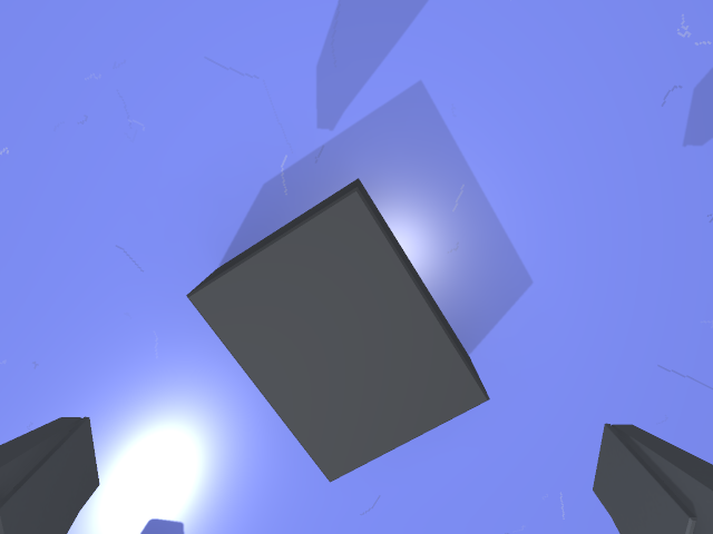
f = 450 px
What's the 3D distance the spot at (138, 451) to the box at pixel (340, 334)? Use a full sentence.
=> The 3D distance between the spot at (138, 451) and the box at pixel (340, 334) comes to 0.113 m.
Looking at this photo, would you say the box at pixel (340, 334) is nearer to the camera than the spot at (9, 313)? Answer yes or no.
=> Yes.
Taking the spot at (486, 101) as the reference, how far behind it is the spot at (138, 451) in depth? Use a full sentence.
=> The depth gap between the spot at (486, 101) and the farther spot at (138, 451) is 0.039 m.
Depth reading at the spot at (464, 476)? Use a full sentence.
=> The camera is separated from the spot at (464, 476) by 0.187 m.
Could you estimate how far the spot at (443, 277) is from the camera? Use a full sentence.
=> The z-distance from the camera to the spot at (443, 277) is 0.164 m.
depth of the spot at (22, 246)
Use a full sentence.
=> The spot at (22, 246) has a depth from the camera of 0.164 m.
Less than 0.3 m between the lens and the spot at (416, 145)? Answer yes or no.
=> Yes.
